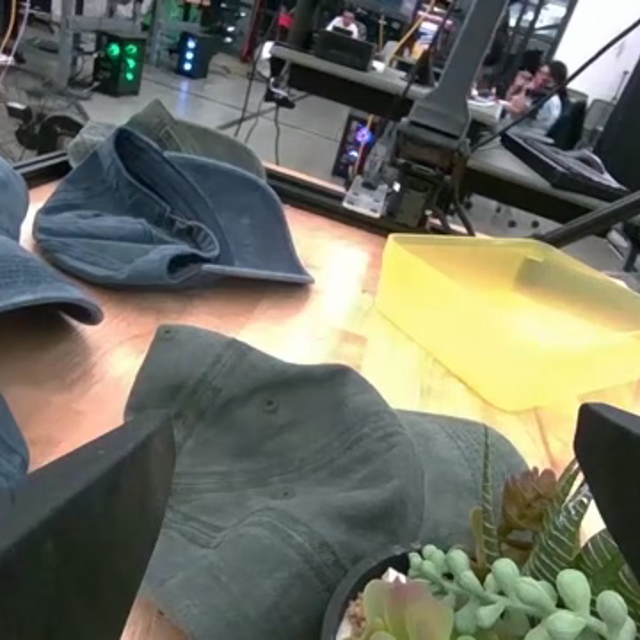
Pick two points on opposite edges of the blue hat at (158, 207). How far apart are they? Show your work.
Real size ~ 21.2 cm
Edges: (46, 204), (284, 212)
Size in the image = sqrt((284 - 46)**2 + (212 - 204)**2) = 238 px
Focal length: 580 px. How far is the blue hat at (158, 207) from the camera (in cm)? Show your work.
Depth = focal length * real size / size in the image = 580 * 21.2 / 238 = 51.7 cm
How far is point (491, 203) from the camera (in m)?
1.185
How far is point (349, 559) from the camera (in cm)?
19.6
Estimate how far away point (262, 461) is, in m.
0.258
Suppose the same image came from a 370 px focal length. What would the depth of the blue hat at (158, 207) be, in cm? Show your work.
Depth = focal length * real size / size in the image = 370 * 21.2 / 238 = 33.0 cm
